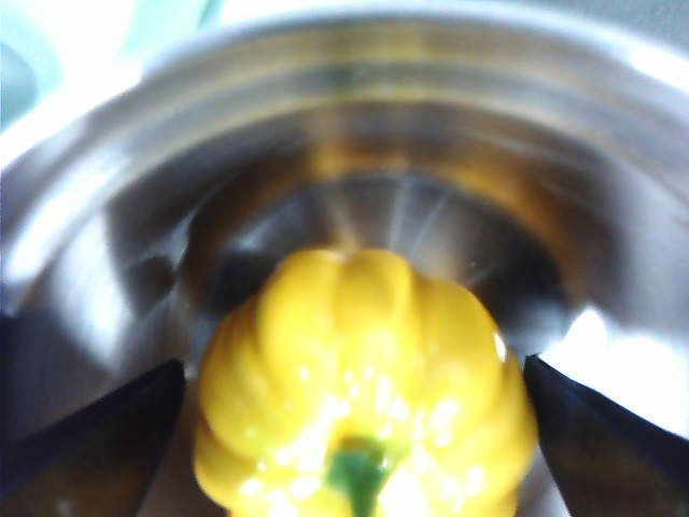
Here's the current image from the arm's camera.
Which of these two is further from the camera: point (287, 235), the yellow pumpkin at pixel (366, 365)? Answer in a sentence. The farther one is point (287, 235).
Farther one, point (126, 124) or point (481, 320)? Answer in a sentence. I'd go with point (126, 124).
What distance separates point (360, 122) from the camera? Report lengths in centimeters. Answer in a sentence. That's 14.6 cm.
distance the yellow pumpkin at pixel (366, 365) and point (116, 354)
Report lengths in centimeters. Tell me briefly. About 7.8 cm, straight-line.
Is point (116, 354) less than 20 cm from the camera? yes
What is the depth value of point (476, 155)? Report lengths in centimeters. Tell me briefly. 15.2 cm, roughly.
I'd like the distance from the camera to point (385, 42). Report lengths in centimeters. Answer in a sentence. The camera is 13.7 cm from point (385, 42).
